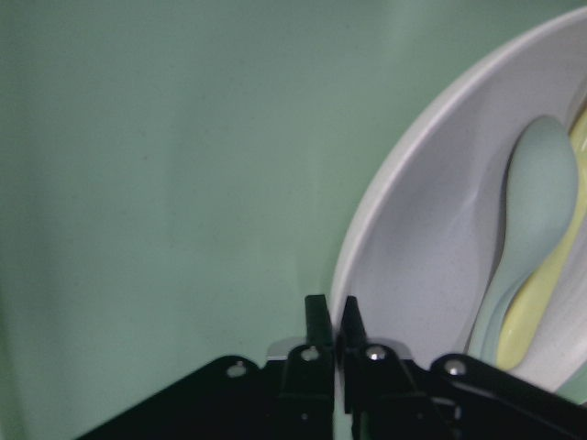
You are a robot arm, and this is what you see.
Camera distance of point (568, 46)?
15.5cm.
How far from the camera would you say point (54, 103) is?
About 11.6cm from the camera.
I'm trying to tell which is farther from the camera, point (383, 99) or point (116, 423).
Point (383, 99) is the more distant one.
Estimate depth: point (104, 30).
It's 11.6cm away.
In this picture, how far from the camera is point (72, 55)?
It's roughly 11.4cm from the lens.
